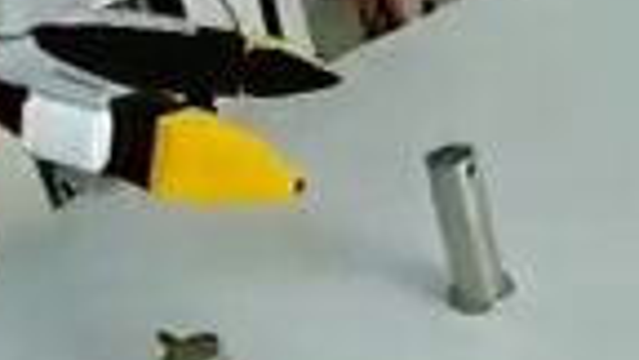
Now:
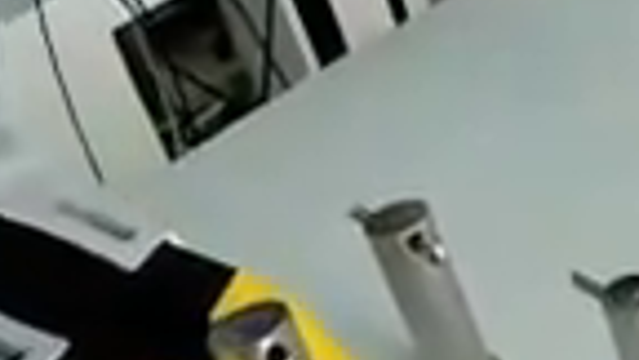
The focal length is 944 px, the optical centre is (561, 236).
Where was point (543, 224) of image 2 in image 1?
[354, 342]
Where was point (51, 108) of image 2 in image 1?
out of view
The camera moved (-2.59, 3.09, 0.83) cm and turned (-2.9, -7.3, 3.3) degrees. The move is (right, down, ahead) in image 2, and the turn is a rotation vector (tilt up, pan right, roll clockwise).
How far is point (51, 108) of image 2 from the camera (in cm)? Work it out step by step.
Match in image 1: out of view, so can't triangulate
Estimated depth ≈ 173.7 cm
